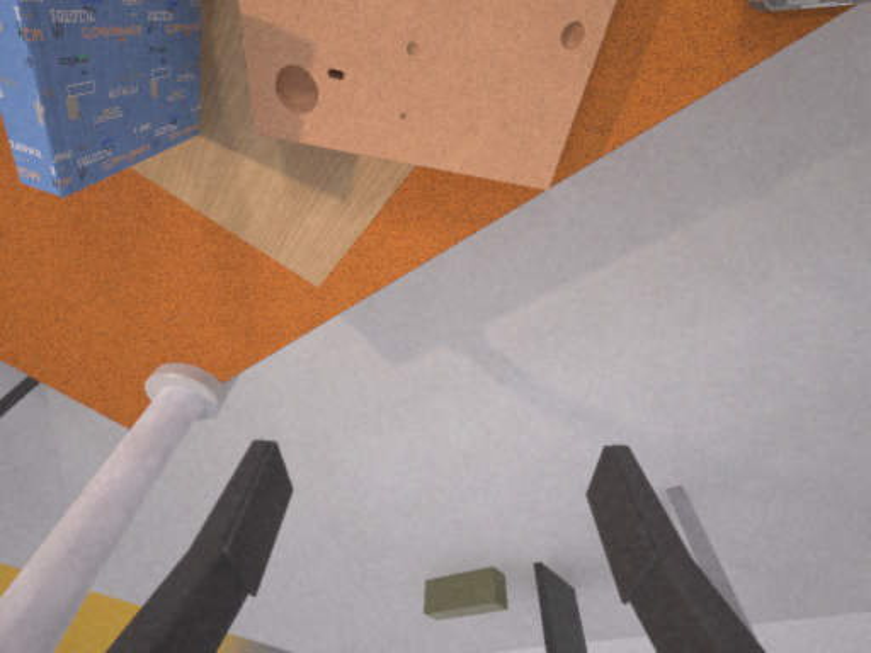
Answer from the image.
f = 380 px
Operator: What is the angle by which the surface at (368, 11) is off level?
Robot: 0 deg.
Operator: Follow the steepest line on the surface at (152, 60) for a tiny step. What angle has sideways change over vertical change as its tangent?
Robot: 0 deg.
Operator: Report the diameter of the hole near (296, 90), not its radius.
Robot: 0.03 meters.
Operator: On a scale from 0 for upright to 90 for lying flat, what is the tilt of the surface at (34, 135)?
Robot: 90 deg.
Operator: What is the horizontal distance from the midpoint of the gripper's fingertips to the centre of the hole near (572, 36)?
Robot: 0.12 meters.
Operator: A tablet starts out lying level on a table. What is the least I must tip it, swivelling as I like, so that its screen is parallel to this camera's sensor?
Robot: 39 deg.
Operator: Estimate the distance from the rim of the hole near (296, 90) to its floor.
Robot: 0.01 meters.
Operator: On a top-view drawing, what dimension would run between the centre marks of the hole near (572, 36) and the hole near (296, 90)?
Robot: 0.17 meters.
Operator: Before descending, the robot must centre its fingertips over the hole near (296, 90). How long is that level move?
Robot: 0.12 meters.
